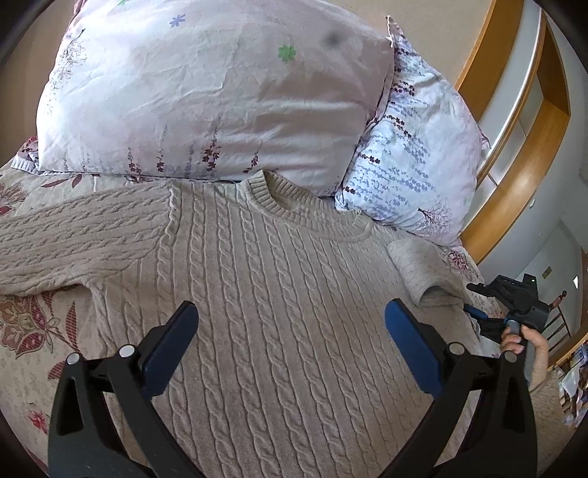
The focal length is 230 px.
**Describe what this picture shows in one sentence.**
A beige cable-knit sweater is laid out on a bed with a floral cover and printed pillows, while a hand at the right holds a second gripper by one of its sleeves.

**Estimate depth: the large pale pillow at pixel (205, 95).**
18.9 cm

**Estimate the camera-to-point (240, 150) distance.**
25.6 cm

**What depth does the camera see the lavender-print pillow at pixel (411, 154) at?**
34.6 cm

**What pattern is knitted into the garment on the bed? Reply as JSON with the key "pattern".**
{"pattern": "cable knit"}

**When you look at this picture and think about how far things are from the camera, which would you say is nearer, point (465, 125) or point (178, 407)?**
point (178, 407)

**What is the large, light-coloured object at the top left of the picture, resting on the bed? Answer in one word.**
Pillow

